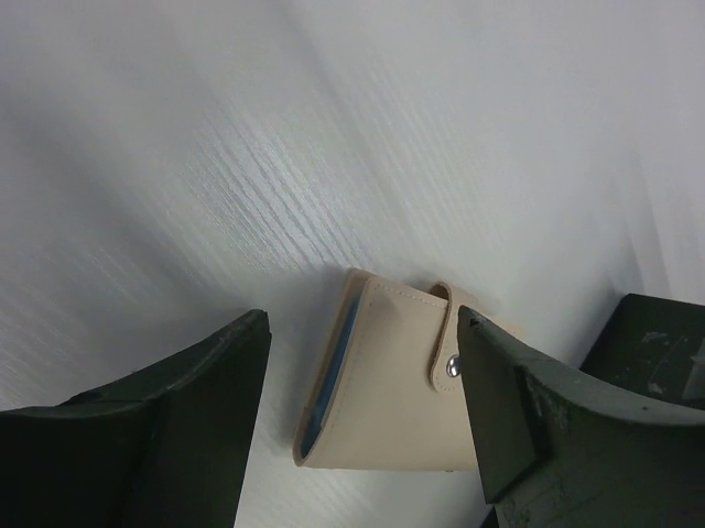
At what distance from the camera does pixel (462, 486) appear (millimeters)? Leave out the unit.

229

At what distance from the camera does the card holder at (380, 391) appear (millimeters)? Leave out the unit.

165

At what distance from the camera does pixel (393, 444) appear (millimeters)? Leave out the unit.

172

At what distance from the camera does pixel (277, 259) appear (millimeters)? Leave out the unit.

150

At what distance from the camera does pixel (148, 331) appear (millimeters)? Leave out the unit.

129

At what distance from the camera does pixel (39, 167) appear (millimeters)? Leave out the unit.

109

